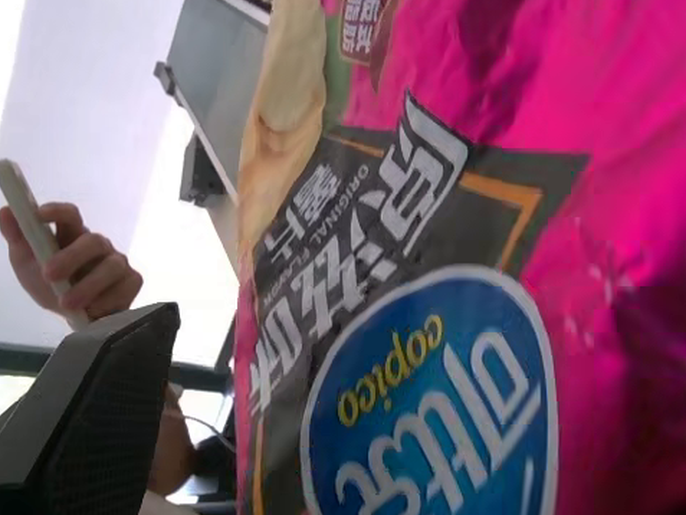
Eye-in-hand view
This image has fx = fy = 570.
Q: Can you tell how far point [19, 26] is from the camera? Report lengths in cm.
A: 79.1 centimeters
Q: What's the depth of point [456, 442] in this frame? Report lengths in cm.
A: 7.1 centimeters
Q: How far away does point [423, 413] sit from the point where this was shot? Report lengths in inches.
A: 3.0 inches
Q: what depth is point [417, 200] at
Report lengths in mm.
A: 94 millimeters
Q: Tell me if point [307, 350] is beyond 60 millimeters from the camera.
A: yes
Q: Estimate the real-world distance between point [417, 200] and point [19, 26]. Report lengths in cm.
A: 90.7 centimeters
